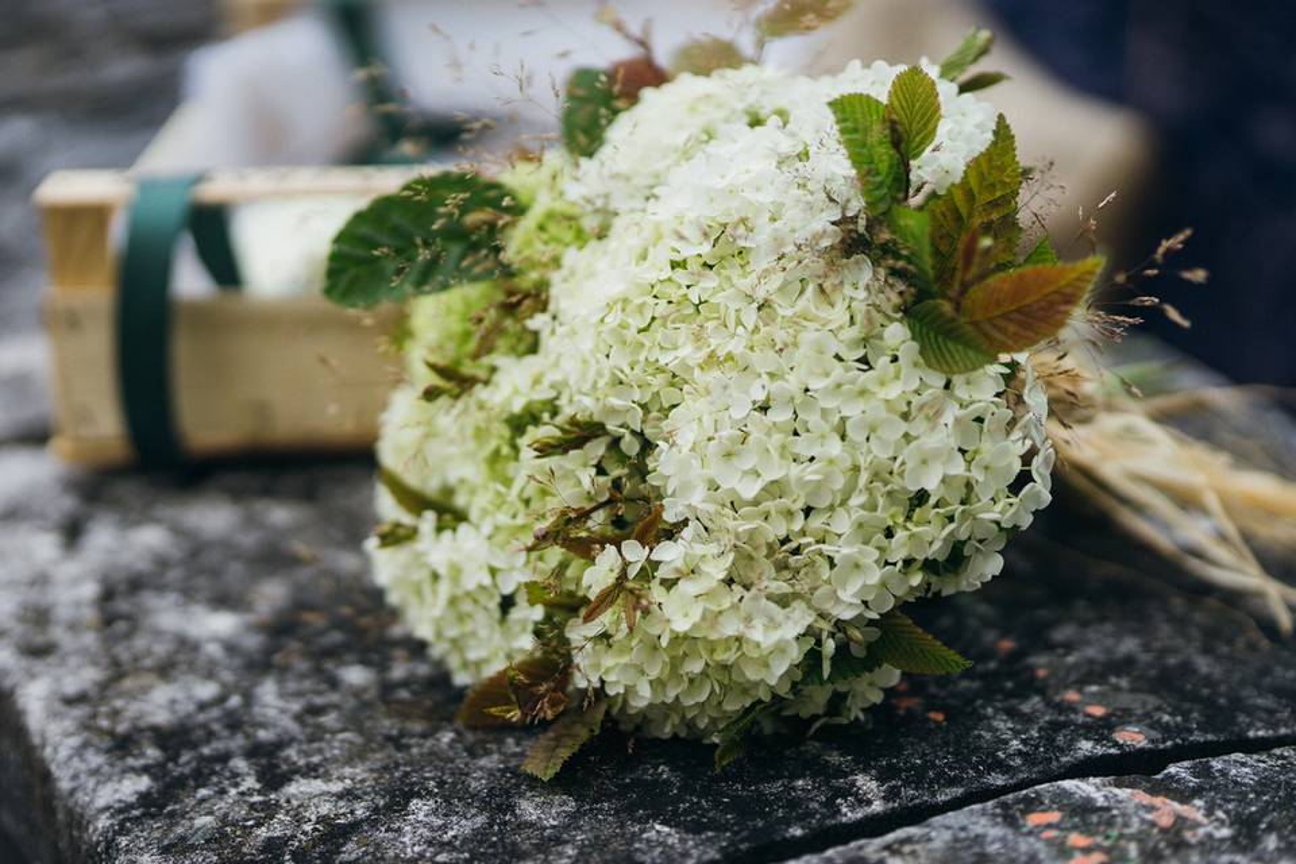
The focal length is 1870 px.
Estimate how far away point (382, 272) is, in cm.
64.1
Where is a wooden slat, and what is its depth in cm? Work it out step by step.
Location: (224, 185)
Endpoints: (33, 193), (427, 172)
Size in the image = sqrt((427 - 33)^2 + (193 - 172)^2) = 395 px
Real size ≈ 17.2 cm
Distance from the camera = focal length * real size / size in the image = 1870 * 17.2 / 395 = 81.4 cm
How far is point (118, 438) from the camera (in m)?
0.85
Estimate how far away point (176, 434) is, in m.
0.85
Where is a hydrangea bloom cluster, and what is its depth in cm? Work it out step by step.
Location: (705, 415)
Endpoints: (473, 679), (942, 85)
Size in the image = sqrt((942 - 473)^2 + (679 - 85)^2) = 757 px
Real size ≈ 23.3 cm
Distance from the camera = focal length * real size / size in the image = 1870 * 23.3 / 757 = 57.6 cm
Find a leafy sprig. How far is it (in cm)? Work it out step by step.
Location: (956, 228)
Endpoints: (888, 93), (1018, 350)
Size in the image = sqrt((1018 - 888)^2 + (350 - 93)^2) = 288 px
Real size ≈ 8.6 cm
Distance from the camera = focal length * real size / size in the image = 1870 * 8.6 / 288 = 55.8 cm
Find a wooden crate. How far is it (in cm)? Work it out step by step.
Location: (211, 335)
Endpoints: (46, 294), (394, 378)
Size in the image = sqrt((394 - 46)^2 + (378 - 294)^2) = 358 px
Real size ≈ 15.9 cm
Distance from the camera = focal length * real size / size in the image = 1870 * 15.9 / 358 = 83.1 cm
